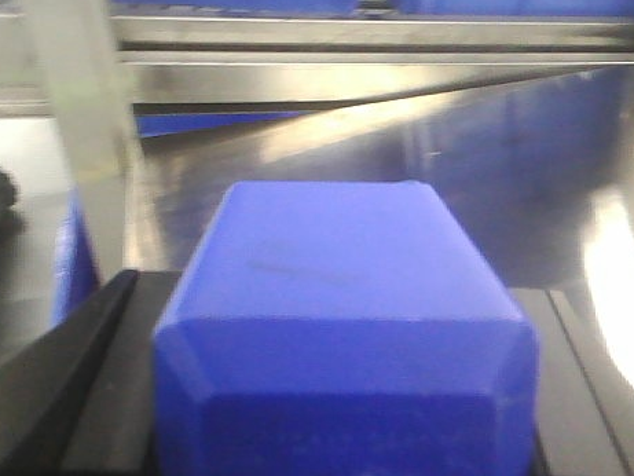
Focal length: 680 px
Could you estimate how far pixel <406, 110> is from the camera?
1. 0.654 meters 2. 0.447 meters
1
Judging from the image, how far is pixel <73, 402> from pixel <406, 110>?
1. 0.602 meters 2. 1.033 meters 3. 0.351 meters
1
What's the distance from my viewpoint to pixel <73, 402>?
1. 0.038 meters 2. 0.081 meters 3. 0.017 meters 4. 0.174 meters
2
